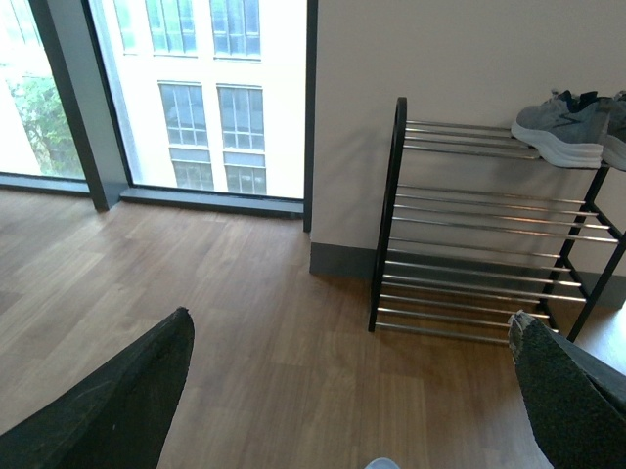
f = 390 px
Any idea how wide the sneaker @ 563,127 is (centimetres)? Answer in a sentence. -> I'd say 13.9 cm.
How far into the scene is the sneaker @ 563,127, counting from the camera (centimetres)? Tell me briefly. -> Roughly 59.8 cm from the viewpoint.
